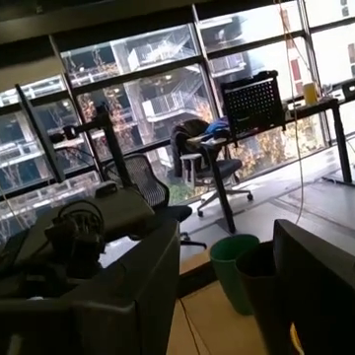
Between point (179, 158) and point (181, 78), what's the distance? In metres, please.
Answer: ~1.13 m
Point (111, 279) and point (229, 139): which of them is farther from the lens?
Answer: point (229, 139)
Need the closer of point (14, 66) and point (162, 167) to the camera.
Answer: point (14, 66)
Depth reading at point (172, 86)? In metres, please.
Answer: ~4.14 m
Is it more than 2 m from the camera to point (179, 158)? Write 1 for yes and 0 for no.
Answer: 1
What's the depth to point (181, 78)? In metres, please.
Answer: ~4.16 m
